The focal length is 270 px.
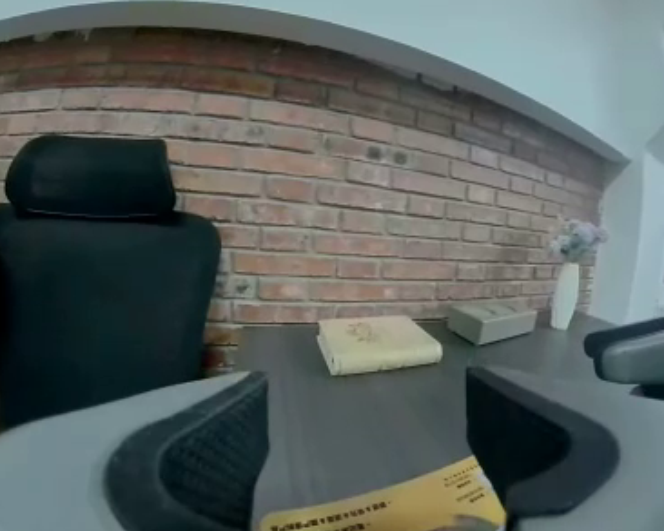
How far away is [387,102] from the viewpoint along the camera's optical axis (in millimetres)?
615

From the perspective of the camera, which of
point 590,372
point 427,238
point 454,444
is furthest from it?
point 427,238

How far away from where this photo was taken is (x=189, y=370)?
51.0 centimetres

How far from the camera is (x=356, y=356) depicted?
480mm

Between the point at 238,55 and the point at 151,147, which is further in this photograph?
the point at 238,55

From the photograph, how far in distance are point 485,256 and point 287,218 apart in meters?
0.598

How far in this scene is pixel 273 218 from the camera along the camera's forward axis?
619 mm

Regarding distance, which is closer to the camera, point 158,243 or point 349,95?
point 158,243

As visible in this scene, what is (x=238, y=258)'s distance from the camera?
0.620 meters

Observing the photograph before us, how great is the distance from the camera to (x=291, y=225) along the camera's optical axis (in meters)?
0.631

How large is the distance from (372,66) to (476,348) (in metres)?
0.753

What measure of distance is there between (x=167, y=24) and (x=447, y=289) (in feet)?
3.198

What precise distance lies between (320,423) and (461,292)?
1.944 ft

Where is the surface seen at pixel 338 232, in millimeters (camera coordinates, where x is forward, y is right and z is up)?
(656, 15, 79)

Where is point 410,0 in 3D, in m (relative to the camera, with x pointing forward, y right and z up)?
(0.437, 0.160, 0.595)

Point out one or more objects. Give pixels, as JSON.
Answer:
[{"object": "chair", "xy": [100, 290]}]

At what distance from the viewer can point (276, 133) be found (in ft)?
1.910

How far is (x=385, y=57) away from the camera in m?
0.521
